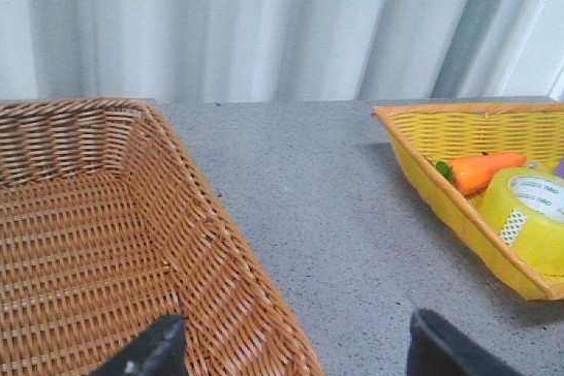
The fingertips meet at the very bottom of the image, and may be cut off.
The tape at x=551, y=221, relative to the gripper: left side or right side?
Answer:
Right
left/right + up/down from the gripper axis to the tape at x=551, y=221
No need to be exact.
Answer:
Right: 9 inches, then down: 3 inches
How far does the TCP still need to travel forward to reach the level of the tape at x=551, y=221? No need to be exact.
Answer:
Around 13 inches
